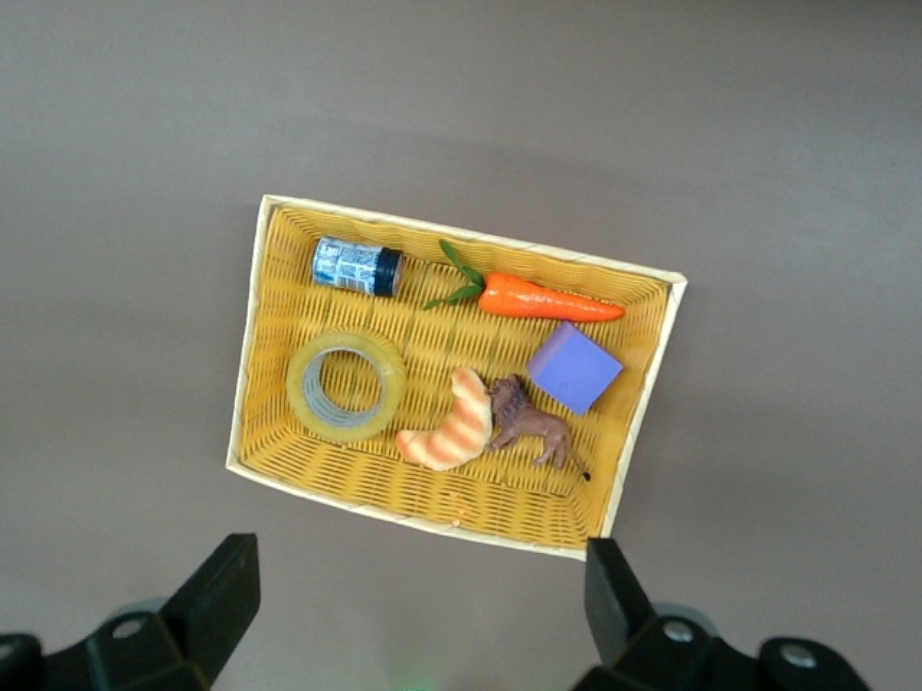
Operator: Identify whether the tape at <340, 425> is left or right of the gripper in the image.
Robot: left
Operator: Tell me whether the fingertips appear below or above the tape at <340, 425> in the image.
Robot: below
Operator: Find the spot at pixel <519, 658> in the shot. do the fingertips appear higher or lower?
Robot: higher
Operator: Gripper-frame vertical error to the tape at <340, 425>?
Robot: down: 0.063 meters
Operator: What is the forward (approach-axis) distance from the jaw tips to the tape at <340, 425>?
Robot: 0.387 meters
